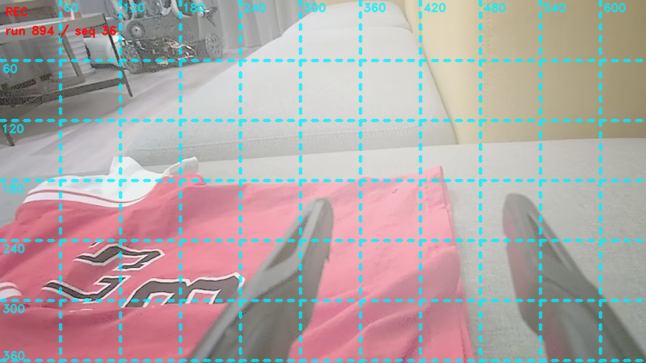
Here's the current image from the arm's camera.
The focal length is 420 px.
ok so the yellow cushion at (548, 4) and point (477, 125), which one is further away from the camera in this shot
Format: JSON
{"estimate": "point (477, 125)"}
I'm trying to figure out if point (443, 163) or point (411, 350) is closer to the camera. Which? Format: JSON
{"estimate": "point (411, 350)"}
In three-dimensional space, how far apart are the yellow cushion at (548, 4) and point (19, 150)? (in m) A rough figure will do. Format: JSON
{"estimate_m": 2.13}
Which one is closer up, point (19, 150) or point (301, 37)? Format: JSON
{"estimate": "point (301, 37)"}
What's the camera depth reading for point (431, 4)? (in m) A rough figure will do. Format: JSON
{"estimate_m": 1.07}
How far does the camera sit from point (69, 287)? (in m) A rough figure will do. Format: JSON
{"estimate_m": 0.32}
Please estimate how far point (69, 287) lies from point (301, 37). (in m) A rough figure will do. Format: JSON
{"estimate_m": 1.28}
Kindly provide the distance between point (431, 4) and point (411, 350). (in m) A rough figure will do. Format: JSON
{"estimate_m": 1.04}
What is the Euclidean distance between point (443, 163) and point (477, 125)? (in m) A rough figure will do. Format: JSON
{"estimate_m": 0.23}
